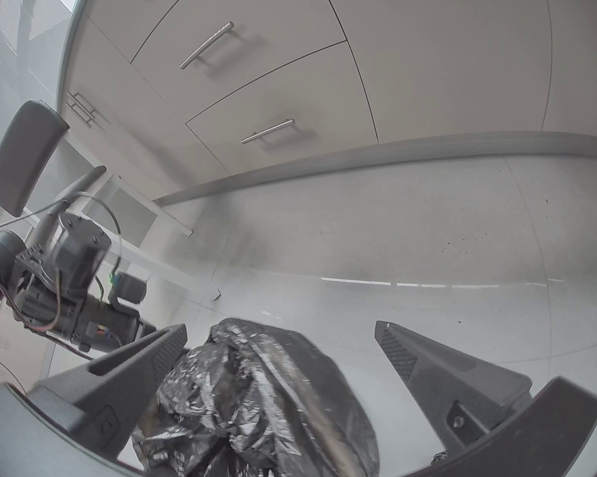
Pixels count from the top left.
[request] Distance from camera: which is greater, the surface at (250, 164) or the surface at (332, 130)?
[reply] surface at (250, 164)
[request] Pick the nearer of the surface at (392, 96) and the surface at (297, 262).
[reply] surface at (392, 96)
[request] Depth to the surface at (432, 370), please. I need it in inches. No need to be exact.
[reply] 2
